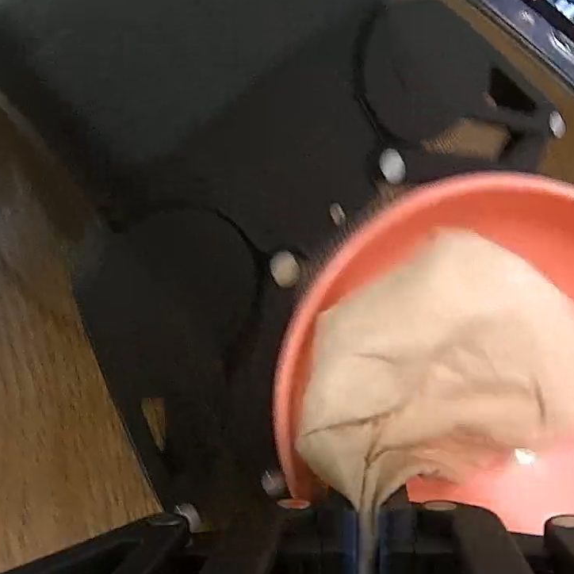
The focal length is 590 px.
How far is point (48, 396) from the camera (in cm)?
18.2
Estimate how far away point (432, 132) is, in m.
0.146
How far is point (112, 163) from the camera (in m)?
0.062
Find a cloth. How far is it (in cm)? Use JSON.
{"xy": [458, 360], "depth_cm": 11.8}
